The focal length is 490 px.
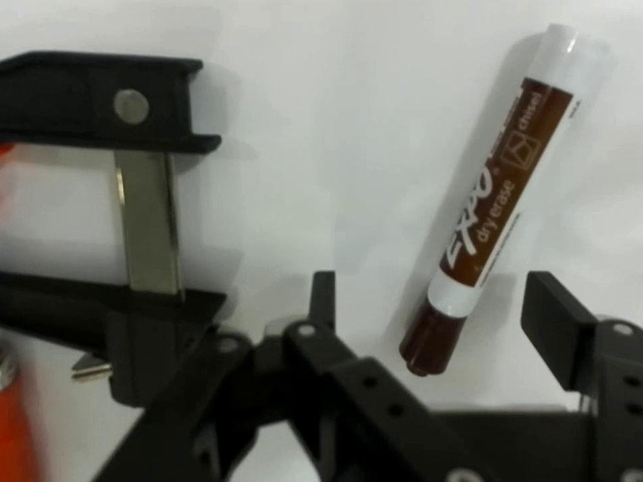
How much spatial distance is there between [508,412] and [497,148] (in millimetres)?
77

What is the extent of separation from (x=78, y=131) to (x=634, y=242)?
0.177 metres

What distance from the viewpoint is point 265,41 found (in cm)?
14.5

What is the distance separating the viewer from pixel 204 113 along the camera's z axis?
6.07 inches

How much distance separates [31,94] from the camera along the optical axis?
0.142 m

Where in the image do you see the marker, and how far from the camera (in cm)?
[498,193], 14.0 cm

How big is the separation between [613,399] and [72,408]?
7.75 inches

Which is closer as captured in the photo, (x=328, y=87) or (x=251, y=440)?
(x=251, y=440)

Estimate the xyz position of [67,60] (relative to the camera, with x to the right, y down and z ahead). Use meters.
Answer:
(-0.069, -0.049, 0.136)

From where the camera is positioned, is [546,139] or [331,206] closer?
[546,139]

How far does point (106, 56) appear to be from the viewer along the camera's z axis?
0.441 feet

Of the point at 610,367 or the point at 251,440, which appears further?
the point at 251,440

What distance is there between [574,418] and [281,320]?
0.347ft

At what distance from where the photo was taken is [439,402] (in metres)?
0.188

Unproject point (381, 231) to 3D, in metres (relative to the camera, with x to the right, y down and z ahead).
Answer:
(0.020, -0.003, 0.164)

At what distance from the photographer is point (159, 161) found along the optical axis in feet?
0.477

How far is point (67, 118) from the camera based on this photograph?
0.143m

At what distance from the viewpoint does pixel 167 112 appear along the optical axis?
0.448ft
